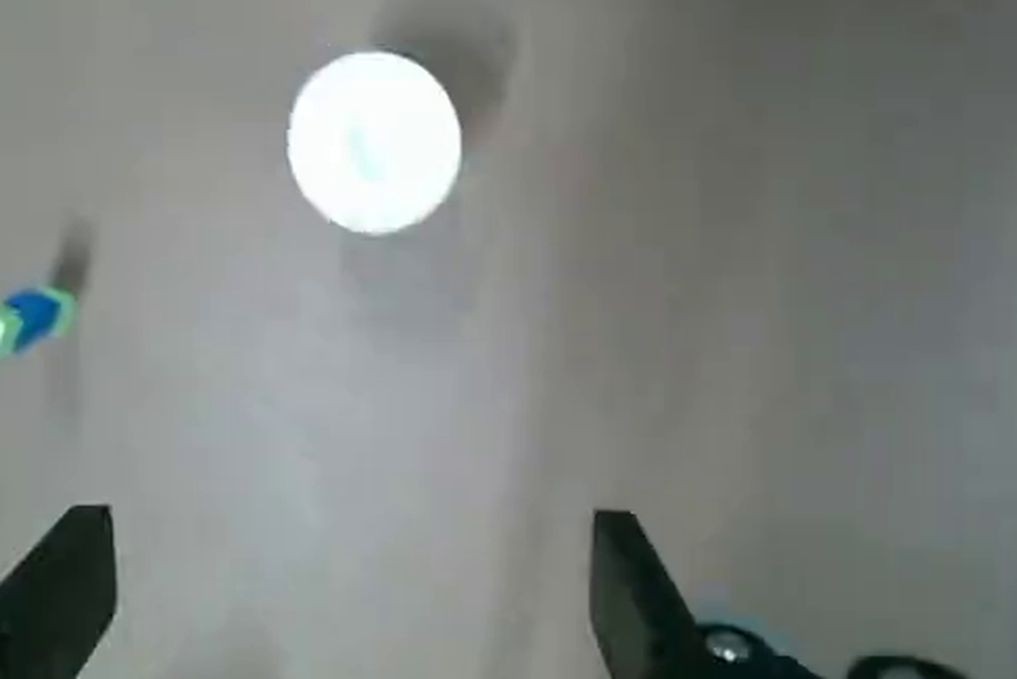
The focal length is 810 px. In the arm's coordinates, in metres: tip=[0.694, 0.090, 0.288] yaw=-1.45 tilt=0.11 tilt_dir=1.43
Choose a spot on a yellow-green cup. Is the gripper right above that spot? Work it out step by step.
Yellow-green cup: pixel (374, 143)
Where the gripper would land: (448, 299)
Error right in the image ≈ -0.025 m
Error up in the image ≈ 0.080 m
Image right, in the arm's axes = (cos(yaw), sin(yaw)) = (cos(-1.45), sin(-1.45)) = (0.121, -0.993)
Image up, in the arm's axes = (-sin(yaw), cos(yaw)) = (0.993, 0.121)
Move = error right × image right + error up × image up = -0.025 × (0.121, -0.993) + 0.080 × (0.993, 0.121) = (0.076, 0.035) m
Target = tip + move = (0.694, 0.090) + (0.076, 0.035) = (0.770, 0.125) m
Length of the move = √(0.076² + 0.035²) = 0.084 m
Lined up (within 0.02 m)? 0.084 ≥ 0.02, so no
